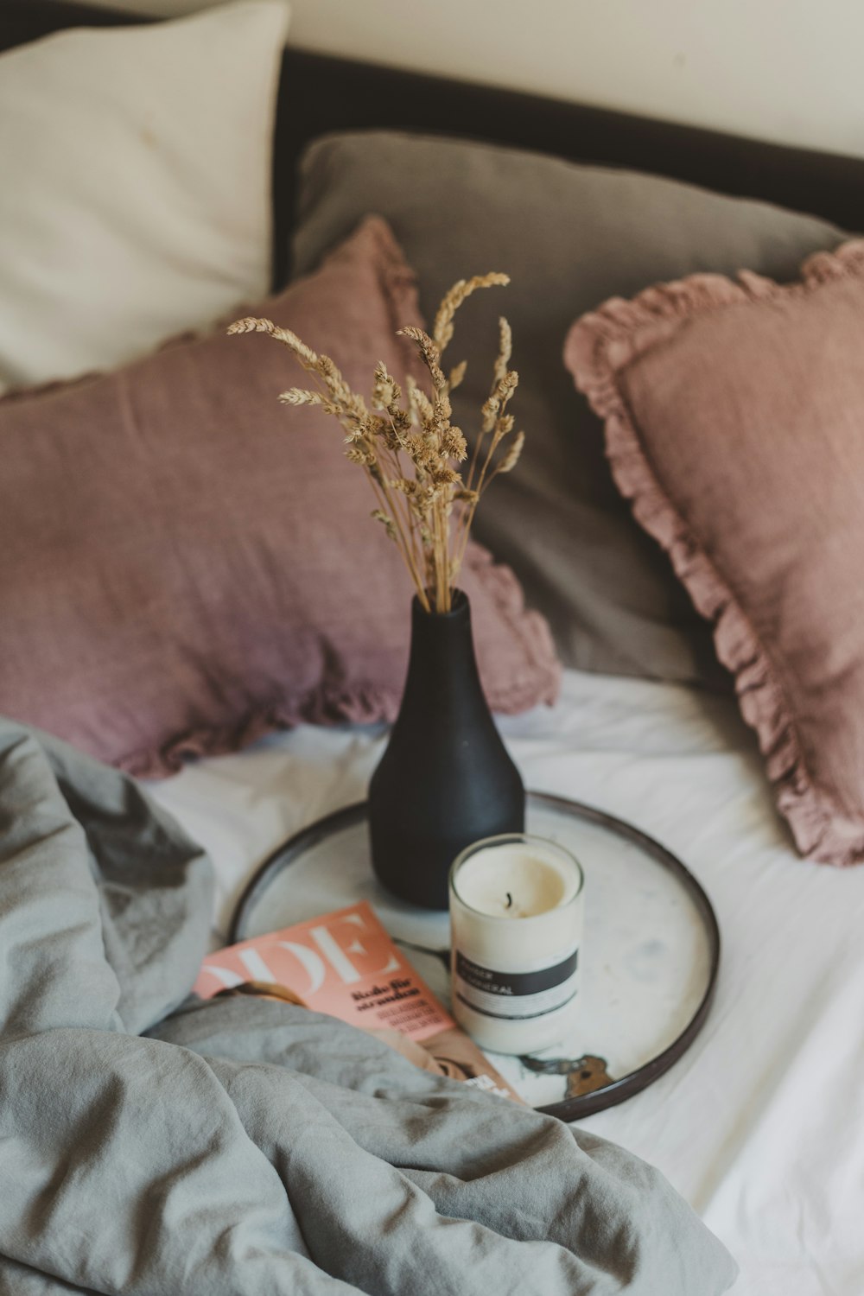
Q1. Is the dried grass bunch at (417, 442) nearer the camera than point (752, 914), or is it the reverse?
A1. It looks like the dried grass bunch at (417, 442) is nearer.

Q2. Estimate how far from the lens the black ceramic vase at (439, 765) is.
A2. 1.113 meters.

Q3. The clear glass candle holder at (514, 943) is how far from the camera?
A3. Close to 1.031 meters.

Q4. Between the black ceramic vase at (439, 765) and the clear glass candle holder at (514, 943), what's the distance?
A4. About 0.130 meters, straight-line.

Q5. Estimate how far the round tray at (619, 943) lies from the magazine at (354, 989) in the physical scene.
A5. About 0.164 meters.

Q6. Camera distance of the magazine at (354, 989)?
A6. About 1.111 meters from the camera.

Q7. How far does the camera sit from the round tray at (619, 943)?
A7. Approximately 1.142 meters.

Q8. distance from camera to point (654, 1082)?
A8. Depth: 1.059 meters.

